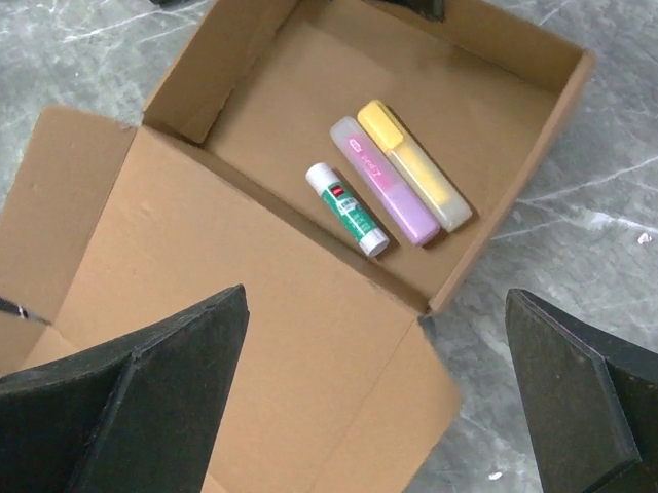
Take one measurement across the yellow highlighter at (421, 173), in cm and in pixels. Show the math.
True span ~ 11.9 cm
Opposite edges: (366, 104), (461, 223)
Span in pixels = sqrt((461 - 366)**2 + (223 - 104)**2) = 152 px
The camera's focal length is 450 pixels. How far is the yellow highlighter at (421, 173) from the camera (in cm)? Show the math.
Depth = focal length * true span / span in pixels = 450 * 11.9 / 152 = 35.2 cm
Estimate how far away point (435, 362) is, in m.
0.252
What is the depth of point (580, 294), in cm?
30.3
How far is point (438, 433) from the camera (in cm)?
24.9
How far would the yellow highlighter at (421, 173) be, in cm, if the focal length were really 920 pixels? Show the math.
Depth = focal length * true span / span in pixels = 920 * 11.9 / 152 = 72.0 cm
